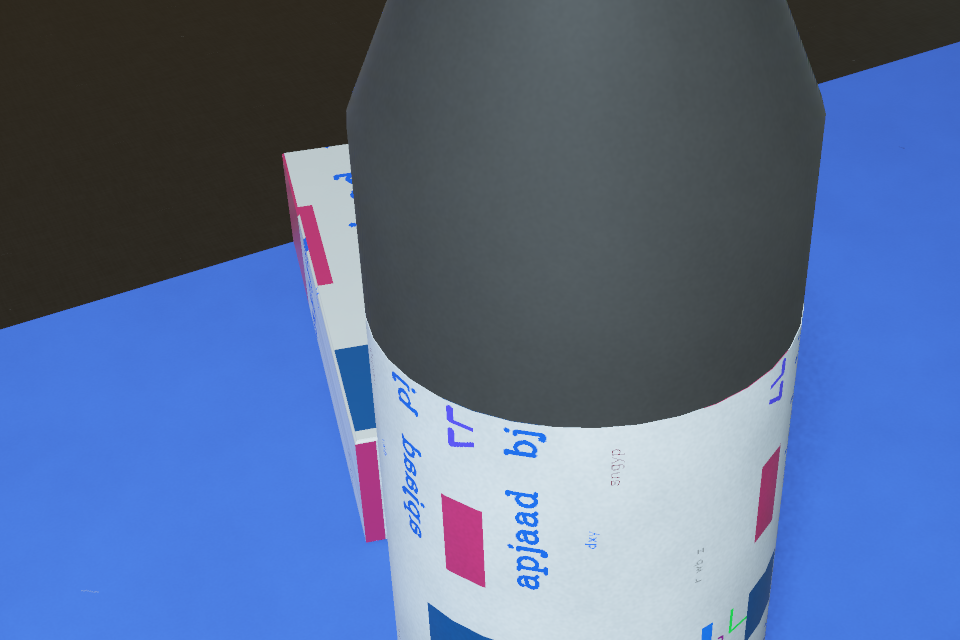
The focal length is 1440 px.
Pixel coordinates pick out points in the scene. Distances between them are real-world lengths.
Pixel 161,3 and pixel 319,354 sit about 209.1 cm from each other.
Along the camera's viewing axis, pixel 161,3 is 244.5 cm out.
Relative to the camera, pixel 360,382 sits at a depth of 41.2 cm.
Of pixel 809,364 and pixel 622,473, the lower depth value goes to pixel 622,473.
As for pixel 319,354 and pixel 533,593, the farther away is pixel 319,354.
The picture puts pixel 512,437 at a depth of 22.4 cm.
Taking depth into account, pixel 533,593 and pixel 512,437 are 3.4 cm apart.
